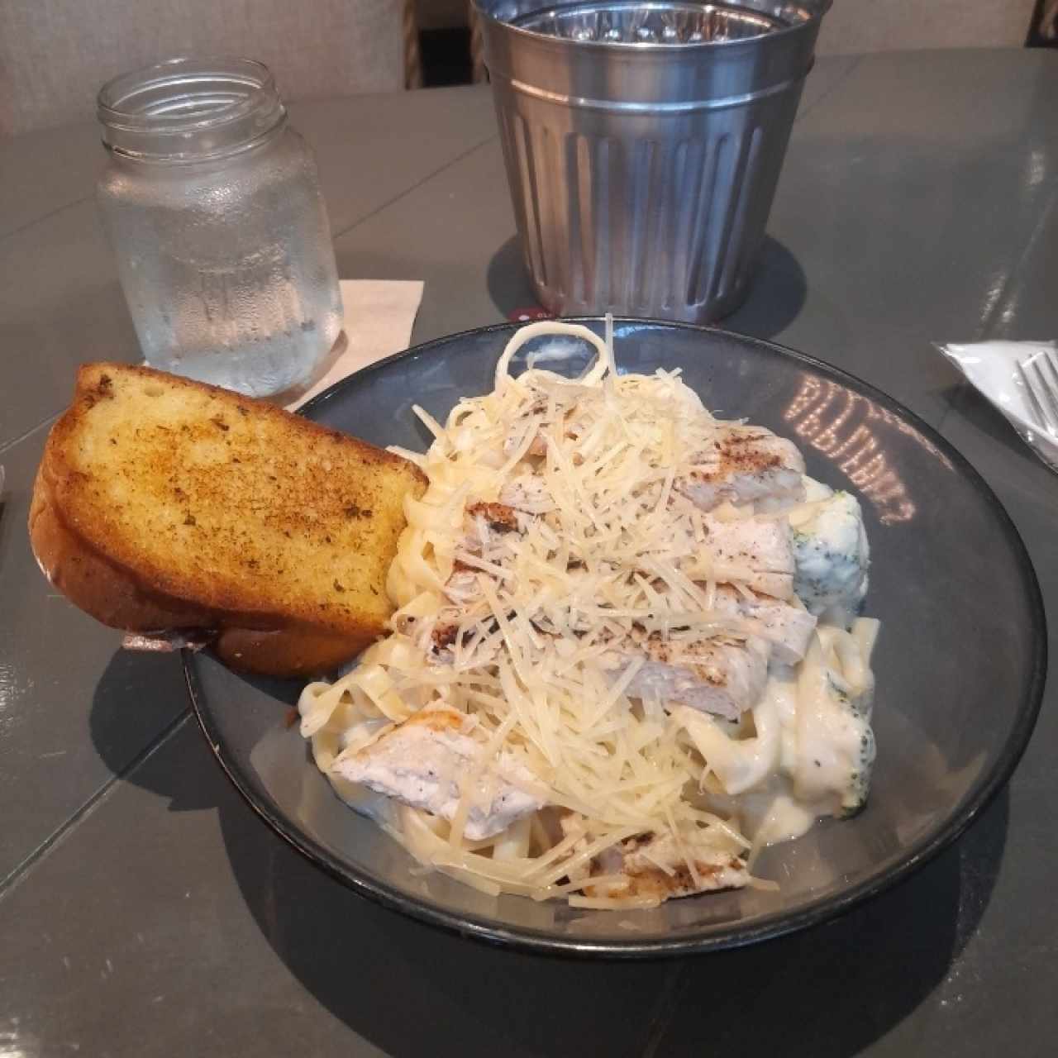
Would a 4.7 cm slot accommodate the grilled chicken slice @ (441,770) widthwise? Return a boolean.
true
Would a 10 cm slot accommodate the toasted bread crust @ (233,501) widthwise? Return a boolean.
true
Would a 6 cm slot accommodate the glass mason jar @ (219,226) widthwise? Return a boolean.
false
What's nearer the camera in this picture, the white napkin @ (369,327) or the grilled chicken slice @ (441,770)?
The grilled chicken slice is nearer.
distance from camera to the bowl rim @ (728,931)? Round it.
About 35 cm from the camera.
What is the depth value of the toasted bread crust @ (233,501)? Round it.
About 45 cm from the camera.
